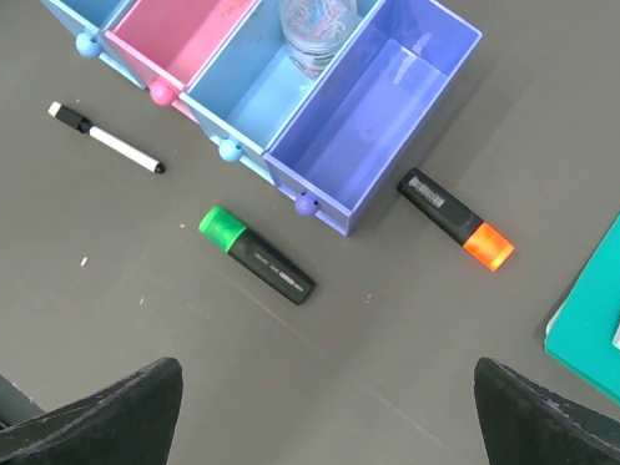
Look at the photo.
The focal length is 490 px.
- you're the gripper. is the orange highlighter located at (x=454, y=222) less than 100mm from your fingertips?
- No
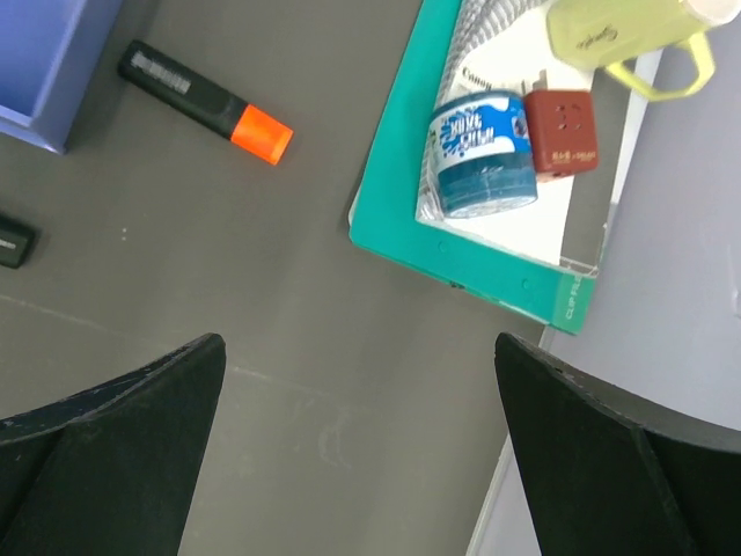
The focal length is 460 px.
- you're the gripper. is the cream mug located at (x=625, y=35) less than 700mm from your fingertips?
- Yes
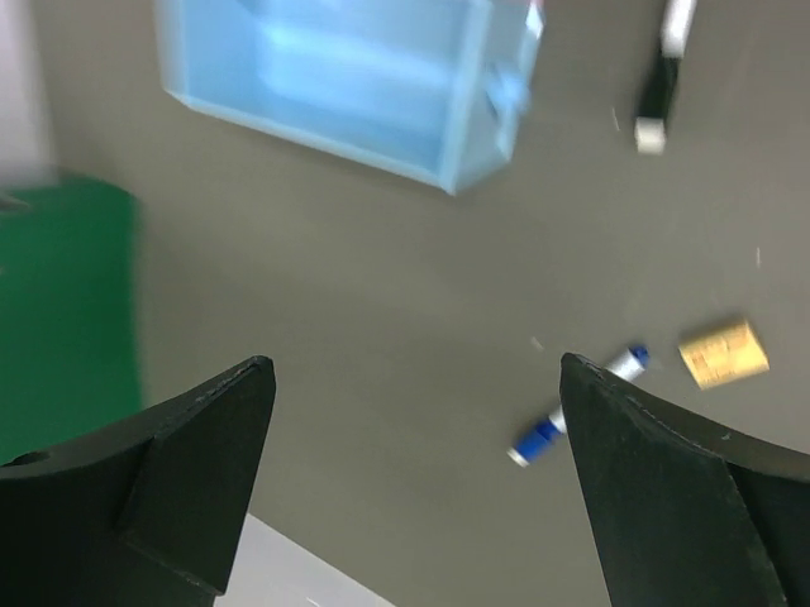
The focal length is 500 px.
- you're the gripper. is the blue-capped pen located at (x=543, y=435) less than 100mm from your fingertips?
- No
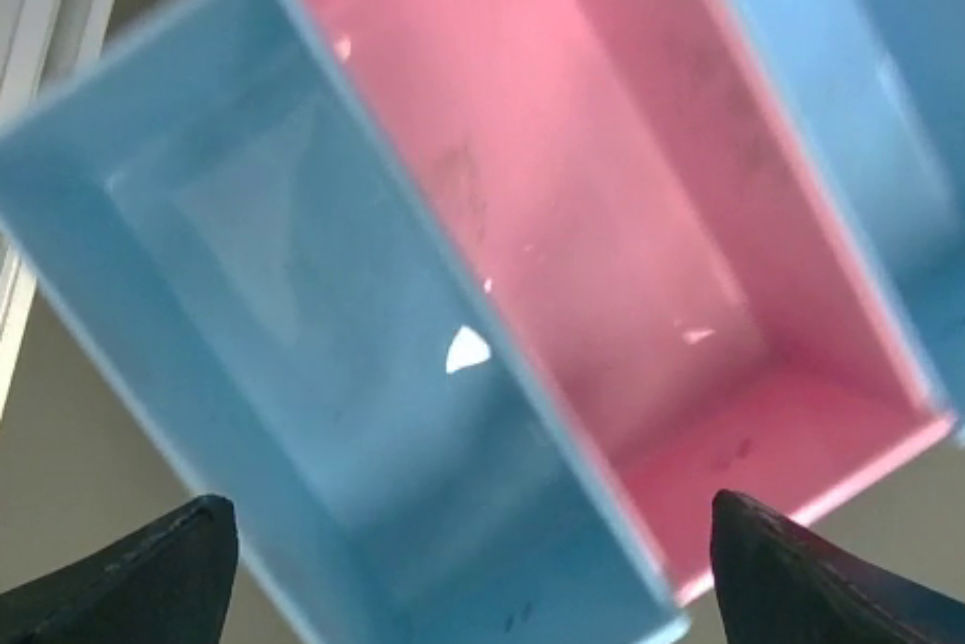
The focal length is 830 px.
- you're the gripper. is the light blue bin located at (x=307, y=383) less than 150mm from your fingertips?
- Yes
